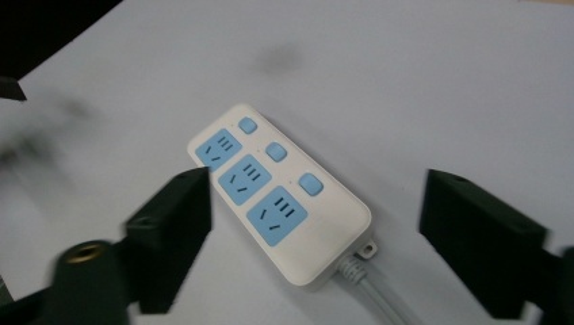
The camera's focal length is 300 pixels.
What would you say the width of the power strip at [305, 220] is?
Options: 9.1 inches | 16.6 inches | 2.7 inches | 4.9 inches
2.7 inches
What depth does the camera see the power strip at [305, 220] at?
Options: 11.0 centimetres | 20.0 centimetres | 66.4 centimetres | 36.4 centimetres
20.0 centimetres
